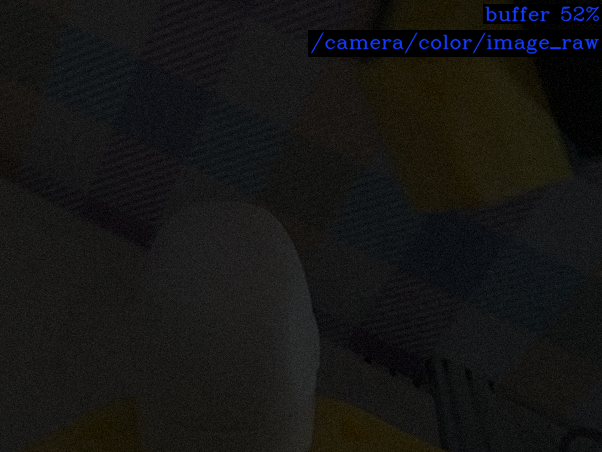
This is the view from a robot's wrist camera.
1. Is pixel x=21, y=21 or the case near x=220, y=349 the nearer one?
the case near x=220, y=349
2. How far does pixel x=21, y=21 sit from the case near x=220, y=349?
69.1 cm
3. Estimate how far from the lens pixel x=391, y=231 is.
70.8 cm
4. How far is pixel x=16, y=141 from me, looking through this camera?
69.9 cm
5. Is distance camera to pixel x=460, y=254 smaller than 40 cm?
no
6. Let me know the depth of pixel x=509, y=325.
74.1 cm
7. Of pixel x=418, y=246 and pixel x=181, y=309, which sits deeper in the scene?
pixel x=418, y=246
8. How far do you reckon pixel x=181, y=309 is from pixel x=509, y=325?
72.6 cm
